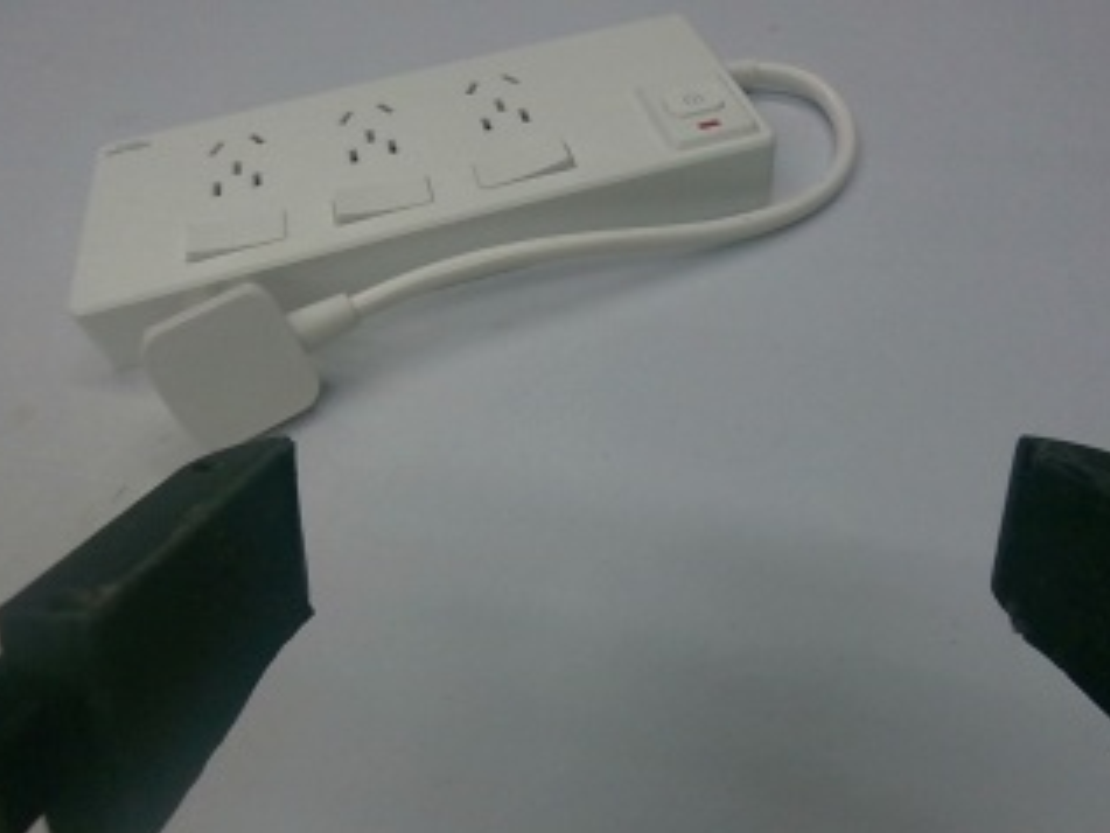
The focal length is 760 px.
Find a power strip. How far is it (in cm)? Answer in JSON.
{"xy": [590, 131], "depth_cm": 24.0}
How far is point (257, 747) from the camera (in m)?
0.160
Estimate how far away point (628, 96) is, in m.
0.249
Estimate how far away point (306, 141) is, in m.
0.251
